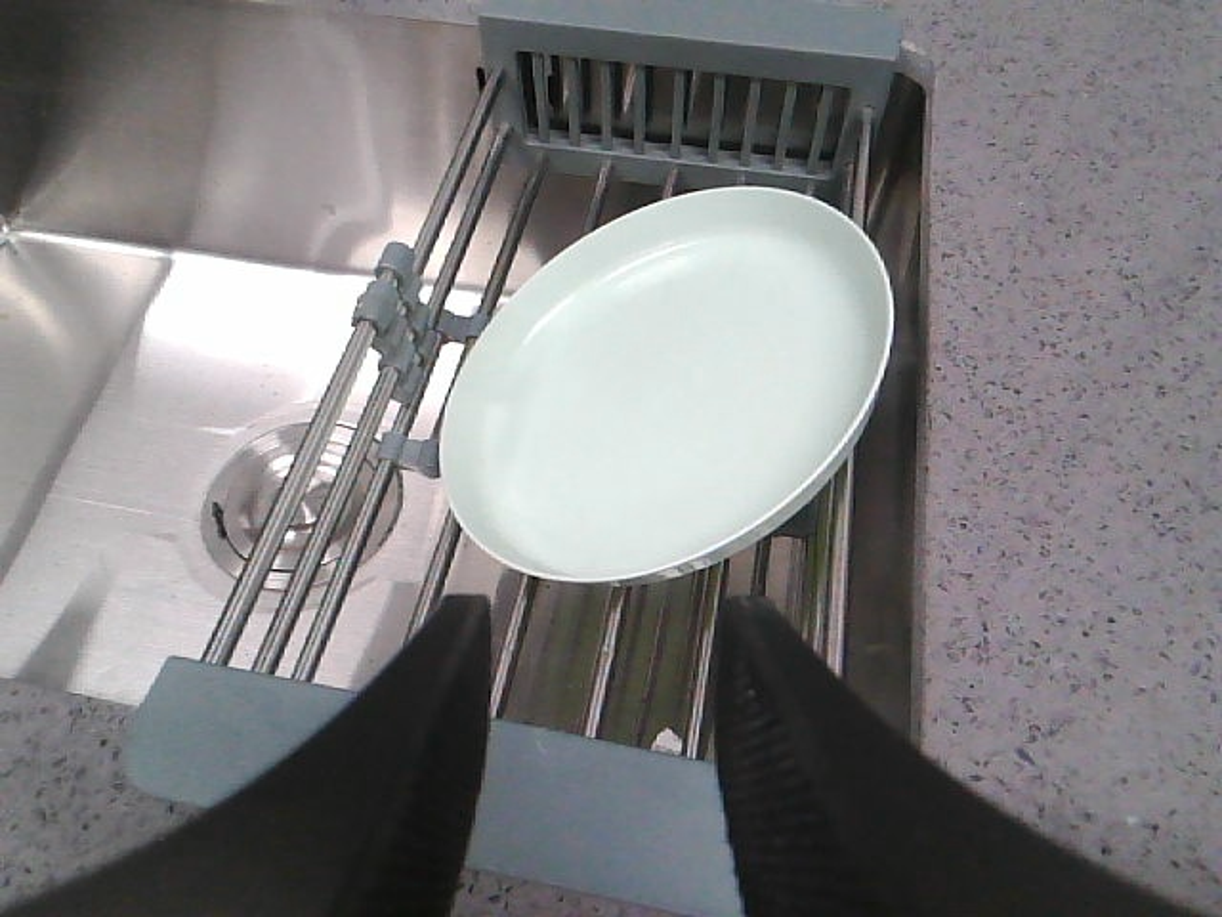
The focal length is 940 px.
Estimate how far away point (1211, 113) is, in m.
0.38
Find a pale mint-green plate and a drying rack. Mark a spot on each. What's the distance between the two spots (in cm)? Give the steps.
Pale mint-green plate: pixel (669, 383), depth ≈ 36.2 cm
Drying rack: pixel (631, 788), depth ≈ 23.2 cm
Gap in the image plane ≈ 10.7 cm
Depth gap = 36.2 - 23.2 = 13.0 cm
Distance = √(gap in the image plane² + depth gap²) = √(10.7² + 13.0²) = 16.8 cm
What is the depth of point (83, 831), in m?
0.24
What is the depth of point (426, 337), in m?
0.40
